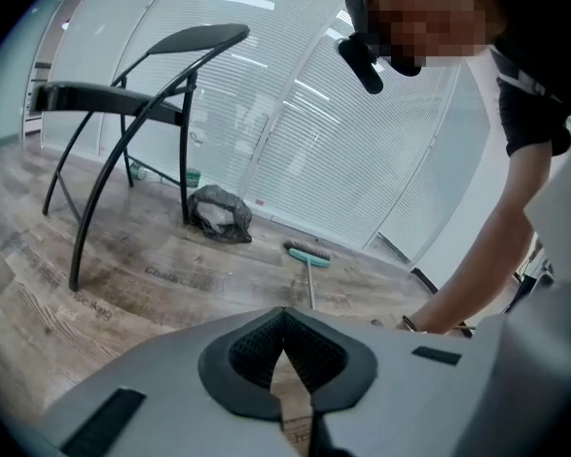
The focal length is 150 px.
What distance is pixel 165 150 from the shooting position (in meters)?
0.64

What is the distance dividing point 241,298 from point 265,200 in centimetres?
64.3

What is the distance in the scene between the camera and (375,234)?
3.784 ft

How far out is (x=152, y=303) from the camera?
24.4 centimetres

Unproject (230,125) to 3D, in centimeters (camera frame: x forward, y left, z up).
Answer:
(66.2, 28.7, 54.2)

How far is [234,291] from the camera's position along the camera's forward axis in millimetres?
395

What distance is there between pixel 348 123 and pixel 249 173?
2.137 feet

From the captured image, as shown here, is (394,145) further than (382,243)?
No

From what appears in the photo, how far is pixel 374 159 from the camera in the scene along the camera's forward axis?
0.85 meters

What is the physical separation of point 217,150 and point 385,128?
103.6cm

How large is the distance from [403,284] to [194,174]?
1.72 meters

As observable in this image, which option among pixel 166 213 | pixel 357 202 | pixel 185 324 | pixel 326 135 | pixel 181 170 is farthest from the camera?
pixel 357 202

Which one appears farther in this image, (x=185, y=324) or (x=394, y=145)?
(x=394, y=145)

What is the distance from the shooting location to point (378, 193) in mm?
970

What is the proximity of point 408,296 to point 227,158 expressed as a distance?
1.59 metres

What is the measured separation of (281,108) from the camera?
655mm

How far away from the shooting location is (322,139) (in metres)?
0.77

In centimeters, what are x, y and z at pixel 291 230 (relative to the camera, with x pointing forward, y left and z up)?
(95.5, -3.8, -1.6)

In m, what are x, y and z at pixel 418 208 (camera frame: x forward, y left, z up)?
(1.082, -1.219, 0.196)

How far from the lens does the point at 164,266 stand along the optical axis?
0.34 metres

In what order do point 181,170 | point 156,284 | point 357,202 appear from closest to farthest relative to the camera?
point 156,284
point 181,170
point 357,202

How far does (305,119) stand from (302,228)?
2.237ft
